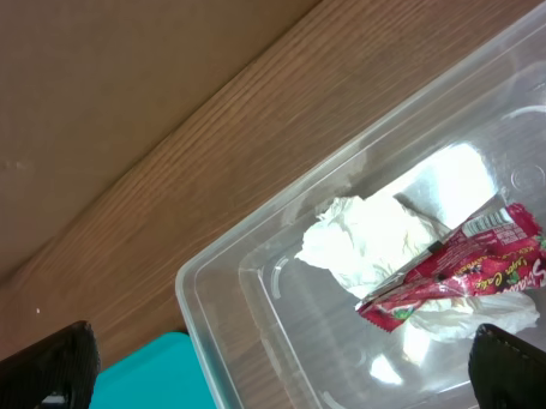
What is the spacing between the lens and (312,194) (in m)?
0.290

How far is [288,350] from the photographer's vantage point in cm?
36.3

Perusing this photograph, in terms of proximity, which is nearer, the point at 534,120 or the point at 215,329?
the point at 534,120

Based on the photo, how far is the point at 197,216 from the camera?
0.434 meters

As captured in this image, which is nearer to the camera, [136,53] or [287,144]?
[136,53]

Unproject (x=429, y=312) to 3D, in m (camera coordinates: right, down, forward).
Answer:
(0.110, 0.076, 0.272)

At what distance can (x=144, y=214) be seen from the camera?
0.477 meters

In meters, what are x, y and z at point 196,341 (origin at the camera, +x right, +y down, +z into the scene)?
(-0.059, 0.105, 0.301)

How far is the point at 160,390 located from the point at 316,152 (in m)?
0.317

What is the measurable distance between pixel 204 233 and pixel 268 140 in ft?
0.404

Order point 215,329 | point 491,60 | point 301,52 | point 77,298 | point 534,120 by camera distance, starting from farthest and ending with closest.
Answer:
point 77,298, point 301,52, point 215,329, point 534,120, point 491,60

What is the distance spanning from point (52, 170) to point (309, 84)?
0.968 feet

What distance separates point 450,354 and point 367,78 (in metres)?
0.239

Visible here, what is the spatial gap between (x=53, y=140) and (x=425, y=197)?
355 mm

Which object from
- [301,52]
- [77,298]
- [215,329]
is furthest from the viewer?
[77,298]

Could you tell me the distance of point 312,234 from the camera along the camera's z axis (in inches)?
12.72

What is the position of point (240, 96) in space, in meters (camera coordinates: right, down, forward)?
(-0.034, -0.115, 0.414)

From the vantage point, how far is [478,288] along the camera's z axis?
241mm

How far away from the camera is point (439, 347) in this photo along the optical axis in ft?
0.984

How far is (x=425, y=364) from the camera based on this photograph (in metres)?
0.304

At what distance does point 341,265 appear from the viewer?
1.025ft

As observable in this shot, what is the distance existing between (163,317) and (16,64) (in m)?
0.291

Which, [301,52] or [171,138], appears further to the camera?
[171,138]
